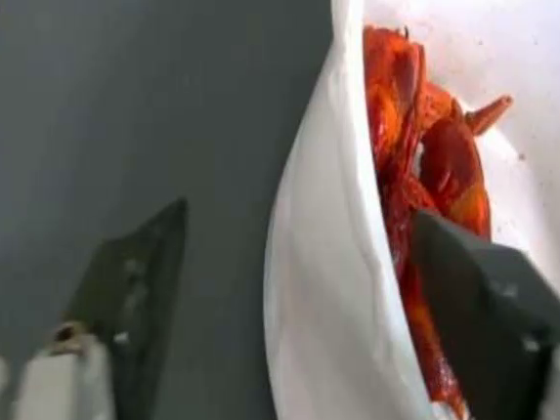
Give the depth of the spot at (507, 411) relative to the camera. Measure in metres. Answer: 0.089 metres
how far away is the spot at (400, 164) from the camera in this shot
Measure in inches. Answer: 6.8 inches
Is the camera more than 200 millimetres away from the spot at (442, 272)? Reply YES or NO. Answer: NO
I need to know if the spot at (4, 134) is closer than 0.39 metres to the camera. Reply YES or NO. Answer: YES
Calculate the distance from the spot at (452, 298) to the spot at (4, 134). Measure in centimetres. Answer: 14.8 centimetres
